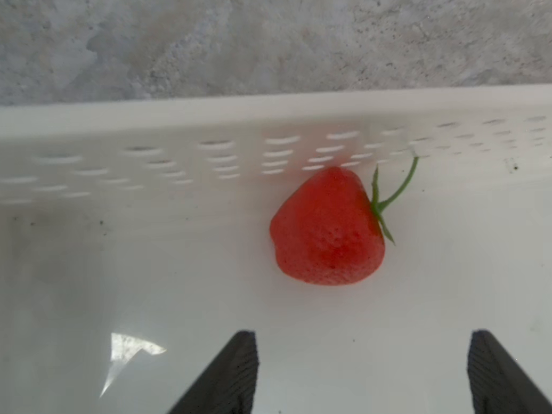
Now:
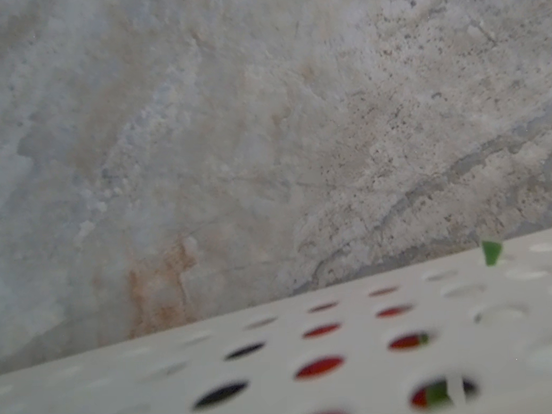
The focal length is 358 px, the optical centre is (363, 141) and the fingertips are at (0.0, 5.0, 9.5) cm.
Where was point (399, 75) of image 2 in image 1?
[366, 47]
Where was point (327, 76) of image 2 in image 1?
[318, 38]
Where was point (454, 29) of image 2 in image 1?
[404, 25]
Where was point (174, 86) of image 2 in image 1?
[211, 24]
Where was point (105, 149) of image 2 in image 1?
[155, 57]
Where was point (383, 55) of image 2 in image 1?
[356, 32]
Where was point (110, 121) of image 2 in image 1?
[161, 39]
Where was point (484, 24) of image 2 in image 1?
[422, 26]
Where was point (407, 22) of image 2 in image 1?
[374, 14]
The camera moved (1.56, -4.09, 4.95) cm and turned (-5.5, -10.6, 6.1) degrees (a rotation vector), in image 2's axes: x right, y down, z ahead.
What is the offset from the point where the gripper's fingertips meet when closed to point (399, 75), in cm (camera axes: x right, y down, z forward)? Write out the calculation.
In image 1: (366, 47)
Lens distortion: small
Corrected for the turn = (366, 47) rotated by (5.5, 10.6, -6.1) degrees = (422, 4)
Shift in y = 4 - 75 = -71 px
Pixels from centre = 4 - 141 = -137 px
Depth = (focal length · move down - pixels from centre · move ahead) / shift = (358 · (-4.09) - (-137) · 4.95) / (-71) = (-1464.22 - (-678.15)) / (-71) = -786.07 / (-71) = 11.1 cm
Right of the camera = (x - centre x) · depth / focal length = (399 - 363) · 11.1 / 358 = 1.1 cm
Down from the camera = (y - centre y) · depth / focal length = (75 - 141) · 11.1 / 358 = -2.0 cm
Offset = (right, down, depth) - fingertips = (1.1, -2.0, 11.1) - (0.0, 5.0, 9.5) = (1.1, -7.0, 1.6) cm
Would the fingertips close on that exact spot? no
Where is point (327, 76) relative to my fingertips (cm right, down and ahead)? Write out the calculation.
In image 1: (318, 38)
Lens distortion: small
Corrected for the turn = (318, 38) rotated by (5.5, 10.6, -6.1) degrees = (371, 3)
Shift in y = 3 - 76 = -73 px
Pixels from centre = 3 - 141 = -138 px
Depth = (focal length · move down - pixels from centre · move ahead) / shift = (358 · (-4.09) - (-138) · 4.95) / (-73) = (-1464.22 - (-683.1)) / (-73) = -781.12 / (-73) = 10.7 cm
Right of the camera = (x - centre x) · depth / focal length = (327 - 363) · 10.7 / 358 = -1.1 cm
Down from the camera = (y - centre y) · depth / focal length = (76 - 141) · 10.7 / 358 = -1.9 cm
Offset = (right, down, depth) - fingertips = (-1.1, -1.9, 10.7) - (0.0, 5.0, 9.5) = (-1.1, -6.9, 1.2) cm
Would the fingertips close on that exact spot? no
